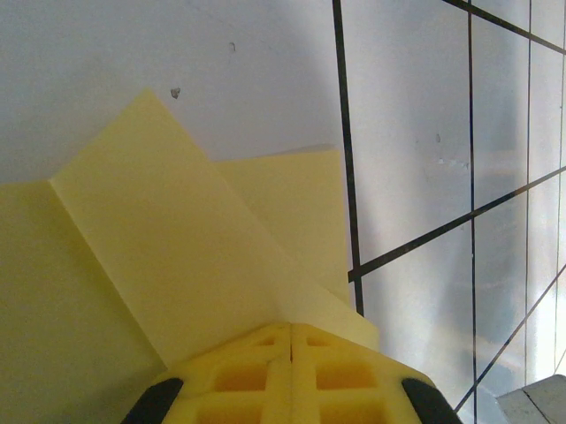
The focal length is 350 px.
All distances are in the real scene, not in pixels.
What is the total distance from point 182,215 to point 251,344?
3.2cm

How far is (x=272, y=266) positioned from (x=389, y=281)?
0.06 meters

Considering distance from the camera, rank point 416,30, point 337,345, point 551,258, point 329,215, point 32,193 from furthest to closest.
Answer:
point 551,258 > point 416,30 > point 329,215 > point 337,345 > point 32,193

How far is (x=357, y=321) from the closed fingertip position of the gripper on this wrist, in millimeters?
35

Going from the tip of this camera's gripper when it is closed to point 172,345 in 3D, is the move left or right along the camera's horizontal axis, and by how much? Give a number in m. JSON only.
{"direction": "left", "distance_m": 0.024}

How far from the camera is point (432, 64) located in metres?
0.14

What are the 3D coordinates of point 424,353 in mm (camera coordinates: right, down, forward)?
(63, 62, 155)

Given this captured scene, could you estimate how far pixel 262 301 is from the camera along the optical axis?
0.09m

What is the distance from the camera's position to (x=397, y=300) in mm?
136

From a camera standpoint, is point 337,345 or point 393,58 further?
point 393,58

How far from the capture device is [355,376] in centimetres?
7.2

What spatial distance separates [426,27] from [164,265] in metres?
0.14

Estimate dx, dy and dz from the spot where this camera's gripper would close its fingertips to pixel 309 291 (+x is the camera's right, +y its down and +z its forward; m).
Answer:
(0.007, -0.012, 0.007)

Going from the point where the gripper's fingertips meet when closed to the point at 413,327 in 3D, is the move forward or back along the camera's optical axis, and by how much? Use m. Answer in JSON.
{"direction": "forward", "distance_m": 0.053}

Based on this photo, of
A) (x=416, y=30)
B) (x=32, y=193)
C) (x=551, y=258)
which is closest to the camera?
(x=32, y=193)

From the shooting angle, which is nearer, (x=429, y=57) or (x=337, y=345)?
(x=337, y=345)

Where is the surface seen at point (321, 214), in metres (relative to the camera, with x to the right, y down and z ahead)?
(0.012, 0.000, 0.103)

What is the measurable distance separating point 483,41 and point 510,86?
4.8 cm

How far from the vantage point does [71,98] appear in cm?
6.0

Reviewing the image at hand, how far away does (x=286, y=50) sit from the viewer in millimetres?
92

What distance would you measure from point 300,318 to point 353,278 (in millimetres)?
27

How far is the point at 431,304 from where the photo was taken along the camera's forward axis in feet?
0.51

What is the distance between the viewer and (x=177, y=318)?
0.07 m

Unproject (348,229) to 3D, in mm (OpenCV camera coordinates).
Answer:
(22, 5, 113)

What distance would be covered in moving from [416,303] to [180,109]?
123mm

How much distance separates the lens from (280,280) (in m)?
0.09
